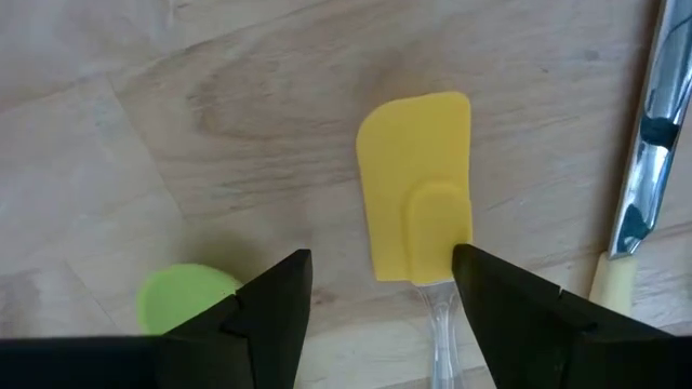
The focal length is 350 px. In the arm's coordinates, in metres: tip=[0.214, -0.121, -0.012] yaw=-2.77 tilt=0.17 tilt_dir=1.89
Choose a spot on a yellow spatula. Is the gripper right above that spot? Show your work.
Yellow spatula: pixel (414, 134)
Spot straight below the gripper: (381, 259)
Offset right in the image ~ 0.004 m
Offset up in the image ~ 0.044 m
Image right, in the arm's axes = (cos(yaw), sin(yaw)) = (cos(-2.77), sin(-2.77)) = (-0.932, -0.363)
Image up, in the arm's axes = (-sin(yaw), cos(yaw)) = (0.363, -0.932)
Move = offset right * image right + offset up * image up = 0.004 * (-0.932, -0.363) + 0.044 * (0.363, -0.932) = (0.012, -0.042) m
Target = tip + move = (0.214, -0.121) + (0.012, -0.042) = (0.226, -0.163) m
Distance to move = sqrt(0.012**2 + (-0.042)**2) = 0.044 m
Lined up (within 0.02 m)? 0.044 >= 0.02, so no
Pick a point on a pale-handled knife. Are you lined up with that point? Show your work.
Pale-handled knife: pixel (613, 287)
Spot straight below the gripper: (381, 259)
Offset right in the image ~ 0.068 m
Offset up in the image ~ -0.003 m
Image right, in the arm's axes = (cos(yaw), sin(yaw)) = (cos(-2.77), sin(-2.77)) = (-0.932, -0.363)
Image up, in the arm's axes = (-sin(yaw), cos(yaw)) = (0.363, -0.932)
Move = offset right * image right + offset up * image up = 0.068 * (-0.932, -0.363) + (-0.003) * (0.363, -0.932) = (-0.064, -0.022) m
Target = tip + move = (0.214, -0.121) + (-0.064, -0.022) = (0.150, -0.143) m
Distance to move = sqrt((-0.064)**2 + (-0.022)**2) = 0.068 m
Lined up (within 0.02 m)? 0.068 >= 0.02, so no
